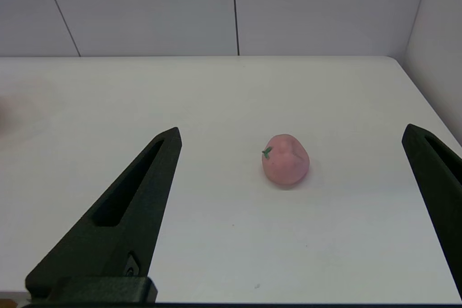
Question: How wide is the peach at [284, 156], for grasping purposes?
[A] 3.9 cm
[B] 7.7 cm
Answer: [B]

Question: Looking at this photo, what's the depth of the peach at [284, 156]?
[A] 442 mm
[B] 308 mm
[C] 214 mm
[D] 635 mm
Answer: [A]

